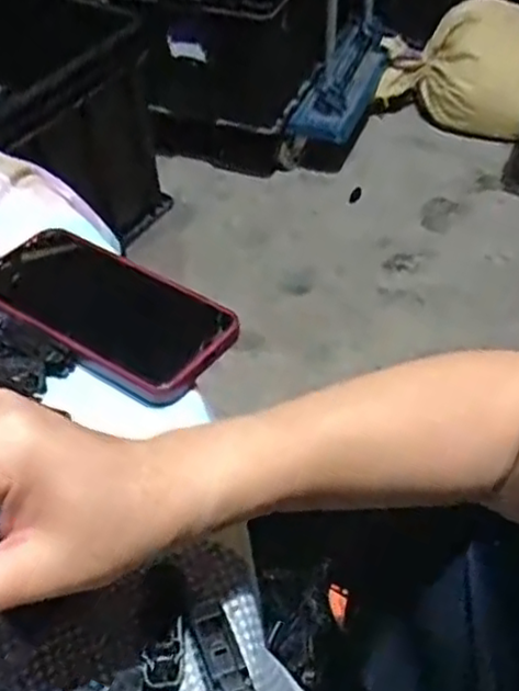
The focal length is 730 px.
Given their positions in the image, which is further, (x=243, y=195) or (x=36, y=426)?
(x=243, y=195)

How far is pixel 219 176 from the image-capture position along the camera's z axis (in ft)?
6.546

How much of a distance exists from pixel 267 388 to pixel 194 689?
126.0 cm

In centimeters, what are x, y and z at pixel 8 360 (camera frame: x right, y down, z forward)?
(-13.9, 1.0, 41.7)

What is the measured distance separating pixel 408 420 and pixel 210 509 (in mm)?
113

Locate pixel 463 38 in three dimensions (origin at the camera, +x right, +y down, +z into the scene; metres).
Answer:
(0.549, -0.809, 2.060)

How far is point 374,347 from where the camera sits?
5.432ft

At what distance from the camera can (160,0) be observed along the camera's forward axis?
1.747 m

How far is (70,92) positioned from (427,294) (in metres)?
0.849

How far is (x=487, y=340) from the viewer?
1.634 metres

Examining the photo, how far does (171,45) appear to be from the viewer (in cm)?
184.0

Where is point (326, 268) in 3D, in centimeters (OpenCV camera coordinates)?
(15.9, -17.8, 175.5)

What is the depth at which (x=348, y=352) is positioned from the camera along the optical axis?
5.267ft

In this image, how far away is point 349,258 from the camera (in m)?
1.769

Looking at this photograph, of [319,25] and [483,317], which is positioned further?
[319,25]

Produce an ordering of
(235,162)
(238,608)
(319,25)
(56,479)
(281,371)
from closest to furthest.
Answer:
(56,479)
(238,608)
(281,371)
(319,25)
(235,162)

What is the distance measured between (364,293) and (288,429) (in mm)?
1442

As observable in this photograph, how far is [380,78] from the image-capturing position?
7.113 feet

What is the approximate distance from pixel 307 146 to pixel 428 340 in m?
0.636

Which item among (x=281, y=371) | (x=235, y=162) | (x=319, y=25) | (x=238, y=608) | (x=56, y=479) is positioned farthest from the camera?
(x=235, y=162)

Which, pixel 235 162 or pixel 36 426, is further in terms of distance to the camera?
pixel 235 162

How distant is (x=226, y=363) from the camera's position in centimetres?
156.0
